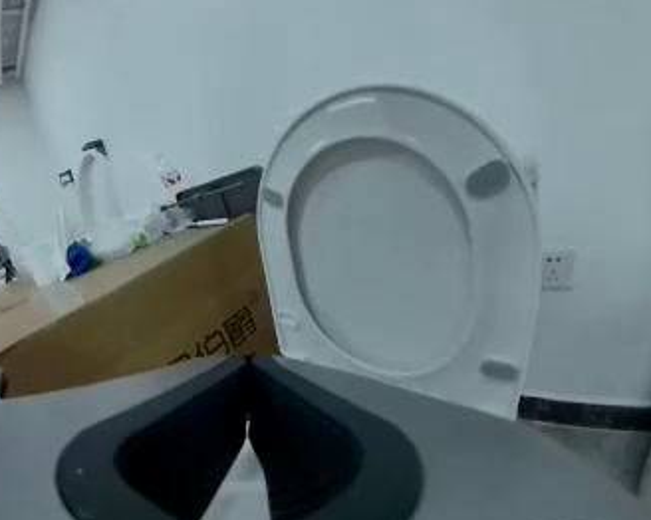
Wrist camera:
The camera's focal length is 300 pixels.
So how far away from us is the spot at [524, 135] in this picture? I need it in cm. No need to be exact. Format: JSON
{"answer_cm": 46}
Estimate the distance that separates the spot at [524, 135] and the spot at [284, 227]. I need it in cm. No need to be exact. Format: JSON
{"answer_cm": 43}
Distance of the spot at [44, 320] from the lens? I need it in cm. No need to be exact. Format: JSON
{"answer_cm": 35}
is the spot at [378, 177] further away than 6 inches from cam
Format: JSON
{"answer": true}
